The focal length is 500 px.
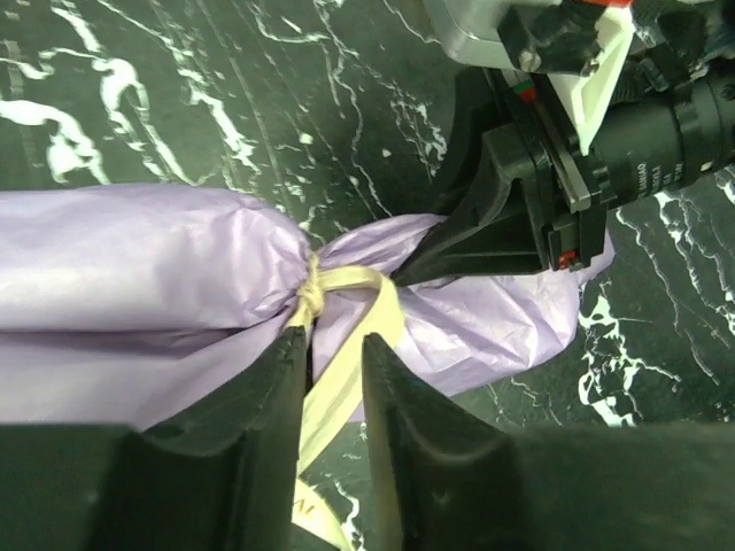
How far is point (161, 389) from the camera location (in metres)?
0.194

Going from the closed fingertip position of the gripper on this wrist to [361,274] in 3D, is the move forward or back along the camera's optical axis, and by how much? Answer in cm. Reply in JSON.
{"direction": "forward", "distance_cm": 9.0}

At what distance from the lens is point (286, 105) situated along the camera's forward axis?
0.276 meters

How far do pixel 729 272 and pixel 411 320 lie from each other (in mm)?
295

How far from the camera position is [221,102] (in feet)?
0.864

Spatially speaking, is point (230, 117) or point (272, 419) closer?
point (272, 419)

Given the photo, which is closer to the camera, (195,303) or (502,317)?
(195,303)

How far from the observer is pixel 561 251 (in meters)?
0.236

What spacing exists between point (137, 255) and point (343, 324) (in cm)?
9.6

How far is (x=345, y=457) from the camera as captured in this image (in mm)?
283

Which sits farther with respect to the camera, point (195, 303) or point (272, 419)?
point (195, 303)

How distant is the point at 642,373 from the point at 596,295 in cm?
6.9

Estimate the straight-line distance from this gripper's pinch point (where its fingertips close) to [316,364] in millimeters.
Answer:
92

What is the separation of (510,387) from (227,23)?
27.4 cm

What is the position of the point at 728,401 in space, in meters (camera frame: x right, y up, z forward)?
(0.275, -0.096, 0.390)

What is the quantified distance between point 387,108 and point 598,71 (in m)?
0.161

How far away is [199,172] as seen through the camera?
25.9 centimetres

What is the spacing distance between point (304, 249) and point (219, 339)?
58 millimetres

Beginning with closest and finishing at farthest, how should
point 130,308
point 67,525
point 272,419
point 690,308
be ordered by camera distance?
1. point 67,525
2. point 272,419
3. point 130,308
4. point 690,308

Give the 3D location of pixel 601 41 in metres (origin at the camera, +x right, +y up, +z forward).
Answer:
(0.066, 0.066, 0.143)

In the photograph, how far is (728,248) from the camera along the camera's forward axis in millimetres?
394

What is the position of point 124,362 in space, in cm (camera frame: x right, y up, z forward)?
(-9.8, -3.5, 19.3)

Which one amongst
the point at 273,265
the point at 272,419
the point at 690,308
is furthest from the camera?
the point at 690,308

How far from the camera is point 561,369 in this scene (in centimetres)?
33.7

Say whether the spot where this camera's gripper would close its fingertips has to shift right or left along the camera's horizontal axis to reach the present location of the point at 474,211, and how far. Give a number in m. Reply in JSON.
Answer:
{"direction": "right", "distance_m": 0.057}

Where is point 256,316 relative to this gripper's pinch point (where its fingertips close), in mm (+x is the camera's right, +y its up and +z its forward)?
(-41, 0, 79)

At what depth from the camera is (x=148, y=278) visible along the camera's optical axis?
0.657ft
